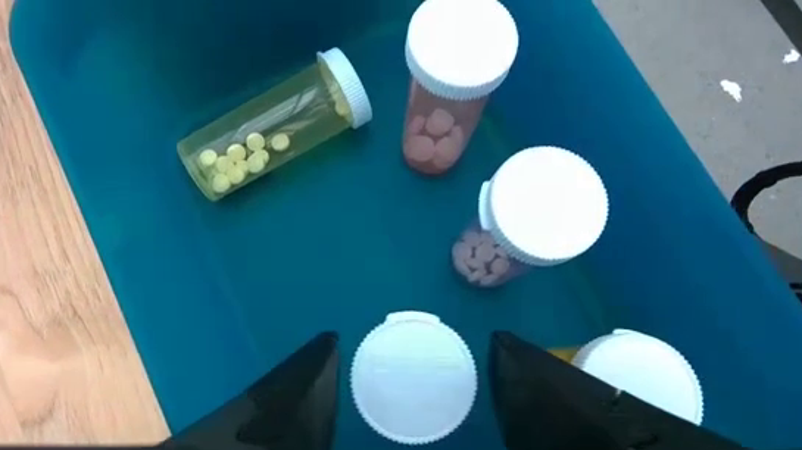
The blue bin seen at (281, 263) lies ahead of the gripper tips, along the gripper axis, by 6.0 cm.
The horizontal offset in the image from the tool tip to the blue bin is 4.0 cm to the left.
The distance from the fingertips to the round white cap seen at (412, 365) is 1.3 cm.
